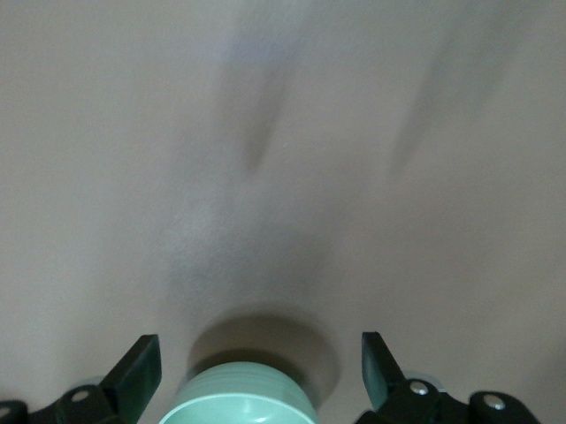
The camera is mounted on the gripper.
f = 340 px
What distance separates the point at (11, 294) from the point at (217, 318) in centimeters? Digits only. 16.4
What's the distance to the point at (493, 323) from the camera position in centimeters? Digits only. 28.0
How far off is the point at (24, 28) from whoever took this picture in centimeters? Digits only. 19.4
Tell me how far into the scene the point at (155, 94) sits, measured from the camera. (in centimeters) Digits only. 20.8
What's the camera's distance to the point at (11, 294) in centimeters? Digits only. 26.9
